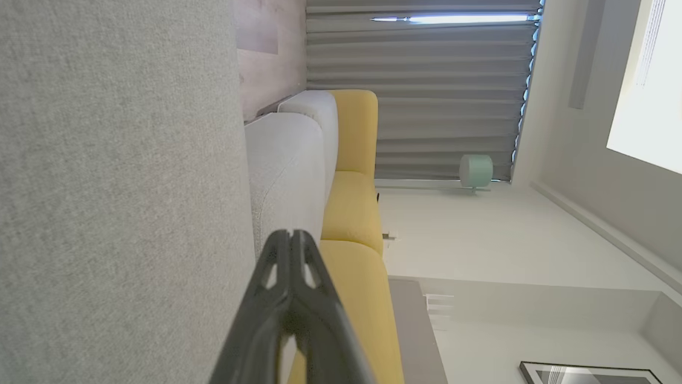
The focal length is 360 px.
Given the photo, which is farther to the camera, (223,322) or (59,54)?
(223,322)

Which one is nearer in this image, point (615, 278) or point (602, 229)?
point (615, 278)

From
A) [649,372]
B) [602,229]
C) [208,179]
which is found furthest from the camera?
[602,229]

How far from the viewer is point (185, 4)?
0.718ft

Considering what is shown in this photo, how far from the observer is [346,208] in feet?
7.033

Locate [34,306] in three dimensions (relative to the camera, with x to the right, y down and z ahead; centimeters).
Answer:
(-10.5, 3.9, 10.7)

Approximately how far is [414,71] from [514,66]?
869 millimetres

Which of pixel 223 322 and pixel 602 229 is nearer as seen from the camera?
pixel 223 322

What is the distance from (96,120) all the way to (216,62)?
0.511 ft

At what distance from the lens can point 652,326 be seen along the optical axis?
2.060 m

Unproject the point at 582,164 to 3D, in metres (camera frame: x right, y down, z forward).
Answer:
(1.931, -0.212, 3.190)

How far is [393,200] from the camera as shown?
326.3cm

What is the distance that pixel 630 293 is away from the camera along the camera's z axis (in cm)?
205.9

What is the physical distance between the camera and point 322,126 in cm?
181.0

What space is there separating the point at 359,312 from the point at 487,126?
9.732 ft

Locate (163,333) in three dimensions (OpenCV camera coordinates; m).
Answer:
(-0.099, 0.079, 0.186)

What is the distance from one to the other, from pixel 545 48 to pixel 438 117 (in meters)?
1.024

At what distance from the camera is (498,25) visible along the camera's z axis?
11.267 feet

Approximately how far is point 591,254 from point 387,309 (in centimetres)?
175.1

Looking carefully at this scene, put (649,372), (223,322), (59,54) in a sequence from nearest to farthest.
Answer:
(59,54) → (223,322) → (649,372)

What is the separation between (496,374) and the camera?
5.847 feet

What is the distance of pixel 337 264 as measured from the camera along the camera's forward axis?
1562mm

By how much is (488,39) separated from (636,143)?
1446mm
